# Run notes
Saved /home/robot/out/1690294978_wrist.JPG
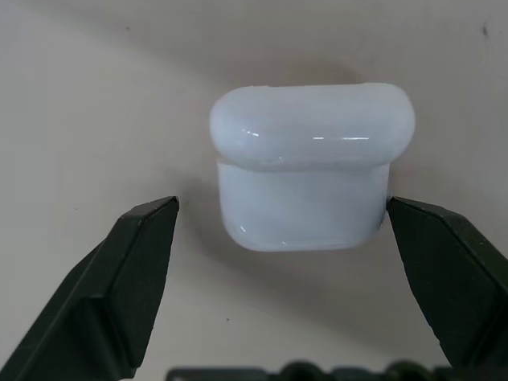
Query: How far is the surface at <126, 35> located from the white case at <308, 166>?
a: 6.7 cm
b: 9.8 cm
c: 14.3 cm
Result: a
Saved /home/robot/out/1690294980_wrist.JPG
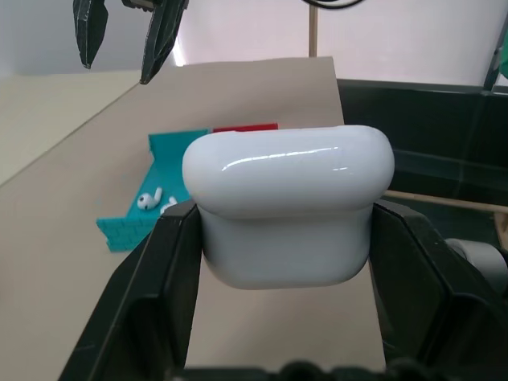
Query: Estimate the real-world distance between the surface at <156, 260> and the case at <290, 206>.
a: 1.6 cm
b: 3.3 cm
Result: b
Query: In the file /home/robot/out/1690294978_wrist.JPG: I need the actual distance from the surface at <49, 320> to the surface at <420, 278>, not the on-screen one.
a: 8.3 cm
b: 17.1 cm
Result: a
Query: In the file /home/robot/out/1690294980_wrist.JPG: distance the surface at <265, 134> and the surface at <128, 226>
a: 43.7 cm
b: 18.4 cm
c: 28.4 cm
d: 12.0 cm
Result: b
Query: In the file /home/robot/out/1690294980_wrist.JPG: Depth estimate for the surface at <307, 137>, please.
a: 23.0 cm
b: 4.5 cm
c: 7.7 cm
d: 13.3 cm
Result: c
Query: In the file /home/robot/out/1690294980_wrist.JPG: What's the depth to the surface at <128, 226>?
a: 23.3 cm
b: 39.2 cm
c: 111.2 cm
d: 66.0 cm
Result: a
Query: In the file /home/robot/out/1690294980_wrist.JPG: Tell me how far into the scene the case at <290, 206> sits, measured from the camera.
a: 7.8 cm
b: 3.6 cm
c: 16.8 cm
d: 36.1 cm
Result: a
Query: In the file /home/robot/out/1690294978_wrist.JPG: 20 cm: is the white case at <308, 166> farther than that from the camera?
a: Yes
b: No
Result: b
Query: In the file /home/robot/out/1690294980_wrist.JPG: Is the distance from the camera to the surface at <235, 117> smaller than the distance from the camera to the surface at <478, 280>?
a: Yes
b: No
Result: b
